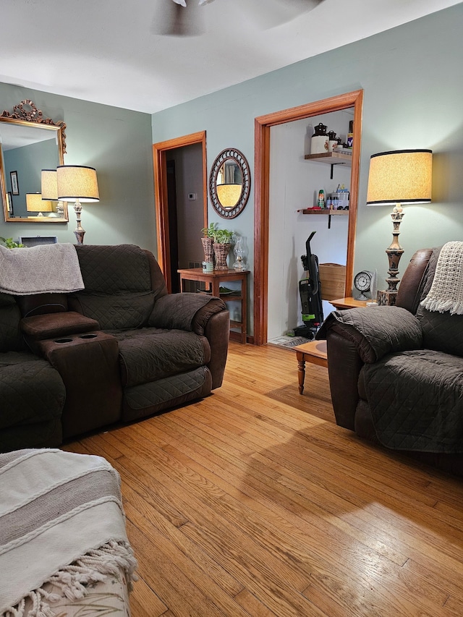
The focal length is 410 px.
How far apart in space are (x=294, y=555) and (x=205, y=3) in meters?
2.81

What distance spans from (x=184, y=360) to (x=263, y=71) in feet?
8.53

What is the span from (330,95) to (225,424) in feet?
8.26

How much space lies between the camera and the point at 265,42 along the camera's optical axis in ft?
9.48

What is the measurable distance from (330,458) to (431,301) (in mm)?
1010

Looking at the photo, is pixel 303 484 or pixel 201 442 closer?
pixel 303 484

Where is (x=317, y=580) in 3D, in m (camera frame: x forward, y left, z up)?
(1.30, -0.28, -0.87)

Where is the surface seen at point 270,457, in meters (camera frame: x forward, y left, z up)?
(2.02, -0.19, -0.74)

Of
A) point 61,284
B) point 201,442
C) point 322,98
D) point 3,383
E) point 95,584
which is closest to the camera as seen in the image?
point 95,584

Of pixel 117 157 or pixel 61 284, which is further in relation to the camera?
pixel 117 157

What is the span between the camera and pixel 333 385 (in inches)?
86.9

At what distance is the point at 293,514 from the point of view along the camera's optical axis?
1608 mm

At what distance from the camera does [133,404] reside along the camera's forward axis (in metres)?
2.31

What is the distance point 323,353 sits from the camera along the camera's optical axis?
2.62 meters

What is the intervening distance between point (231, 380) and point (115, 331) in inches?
36.6

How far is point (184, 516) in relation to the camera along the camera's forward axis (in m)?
1.61

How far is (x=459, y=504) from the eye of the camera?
166 cm

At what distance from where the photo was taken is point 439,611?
120 centimetres

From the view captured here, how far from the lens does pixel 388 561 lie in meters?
1.38

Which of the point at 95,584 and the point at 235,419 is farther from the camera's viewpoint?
the point at 235,419

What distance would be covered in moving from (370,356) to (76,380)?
1475 mm

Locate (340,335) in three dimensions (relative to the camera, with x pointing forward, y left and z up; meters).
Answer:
(2.13, -0.57, -0.14)

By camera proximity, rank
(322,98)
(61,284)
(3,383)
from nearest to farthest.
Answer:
(3,383) → (61,284) → (322,98)
